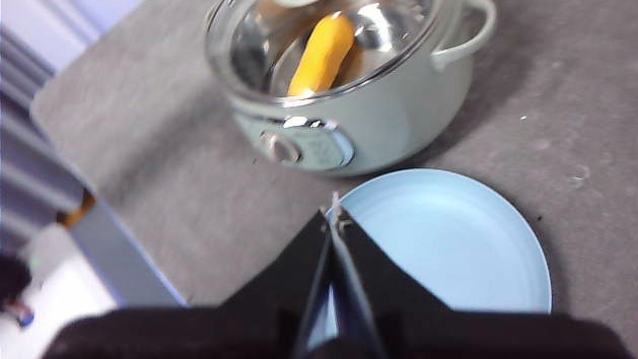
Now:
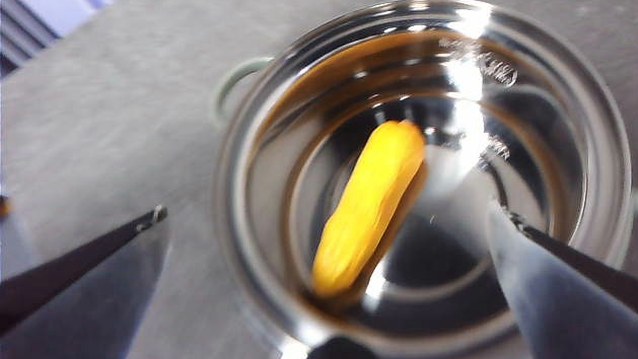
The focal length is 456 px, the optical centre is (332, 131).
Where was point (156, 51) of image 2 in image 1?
[161, 40]
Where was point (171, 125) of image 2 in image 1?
[179, 82]
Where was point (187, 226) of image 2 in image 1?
[199, 138]
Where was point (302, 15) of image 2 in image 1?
hidden
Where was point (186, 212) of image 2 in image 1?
[197, 130]
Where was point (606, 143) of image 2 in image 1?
out of view
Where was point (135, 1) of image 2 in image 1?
[140, 13]
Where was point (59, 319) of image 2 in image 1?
on the gripper
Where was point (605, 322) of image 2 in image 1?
on the gripper
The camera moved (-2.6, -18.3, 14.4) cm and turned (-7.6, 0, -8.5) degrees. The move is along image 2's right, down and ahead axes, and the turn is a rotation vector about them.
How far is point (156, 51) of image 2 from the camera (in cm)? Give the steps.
Same point in image 1: (161, 40)
Lens distortion: small
Corrected for the turn = (161, 40) rotated by (7.6, 0, 8.5) degrees = (175, -51)
Parallax in y = -51 - 51 = -102 px
Pixels from centre = -51 - 131 = -182 px
Depth = (focal length · move down - pixels from centre · move ahead) / parallax = (456 · (-18.3) - (-182) · 14.4) / (-102) = (-8344.8 - (-2620.8)) / (-102) = -5724 / (-102) = 56.1 cm
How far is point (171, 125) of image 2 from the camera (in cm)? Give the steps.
Same point in image 1: (179, 82)
Lens distortion: small
Corrected for the turn = (179, 82) rotated by (7.6, 0, 8.5) degrees = (189, -3)
Parallax in y = -3 - 125 = -128 px
Pixels from centre = -3 - 131 = -134 px
Depth = (focal length · move down - pixels from centre · move ahead) / parallax = (456 · (-18.3) - (-134) · 14.4) / (-128) = (-8344.8 - (-1929.6)) / (-128) = -6415.2 / (-128) = 50.1 cm
